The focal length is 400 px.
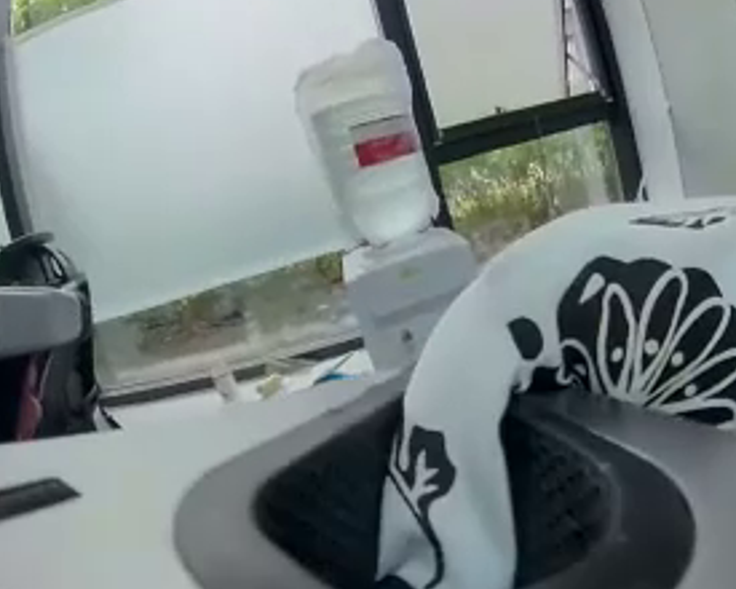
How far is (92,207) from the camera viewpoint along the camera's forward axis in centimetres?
150.8

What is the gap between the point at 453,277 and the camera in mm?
925

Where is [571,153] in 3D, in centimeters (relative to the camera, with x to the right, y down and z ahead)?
(89.6, -59.2, 155.9)

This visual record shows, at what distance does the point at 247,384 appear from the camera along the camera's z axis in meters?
1.65

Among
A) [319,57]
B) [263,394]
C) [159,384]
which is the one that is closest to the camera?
[319,57]

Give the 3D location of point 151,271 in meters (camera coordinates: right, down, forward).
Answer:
(-0.864, -0.056, 1.601)

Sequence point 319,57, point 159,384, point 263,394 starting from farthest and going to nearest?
point 159,384 → point 263,394 → point 319,57

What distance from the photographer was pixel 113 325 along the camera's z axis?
5.479 feet

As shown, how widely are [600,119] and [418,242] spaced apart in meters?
1.14

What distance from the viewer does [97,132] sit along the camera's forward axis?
4.639 ft

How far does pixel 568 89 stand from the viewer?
147.2cm

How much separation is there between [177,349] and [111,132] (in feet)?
2.94

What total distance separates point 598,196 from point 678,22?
88.1cm

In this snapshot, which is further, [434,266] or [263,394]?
[263,394]

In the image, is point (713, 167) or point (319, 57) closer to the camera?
point (713, 167)

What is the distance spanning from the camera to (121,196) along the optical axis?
149.9cm

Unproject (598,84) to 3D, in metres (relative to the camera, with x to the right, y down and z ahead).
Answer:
(0.983, -0.868, 1.383)

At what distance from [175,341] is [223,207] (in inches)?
23.74

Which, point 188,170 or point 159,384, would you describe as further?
point 159,384

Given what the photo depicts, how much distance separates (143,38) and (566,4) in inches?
70.86

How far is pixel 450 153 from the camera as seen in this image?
1.44 m

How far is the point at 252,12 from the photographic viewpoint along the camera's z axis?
50.46 inches

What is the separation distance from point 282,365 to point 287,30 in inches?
50.76
